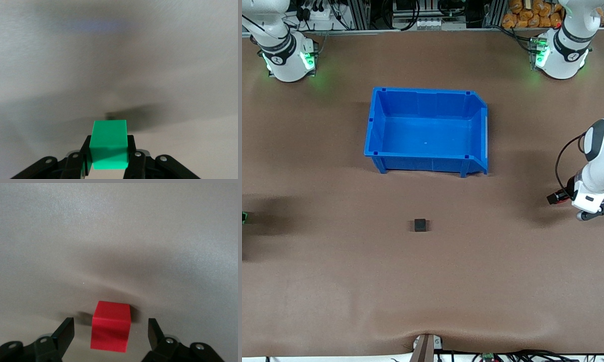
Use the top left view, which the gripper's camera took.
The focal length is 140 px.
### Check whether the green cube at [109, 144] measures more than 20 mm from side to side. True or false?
True

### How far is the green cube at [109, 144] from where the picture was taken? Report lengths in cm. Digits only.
12.7

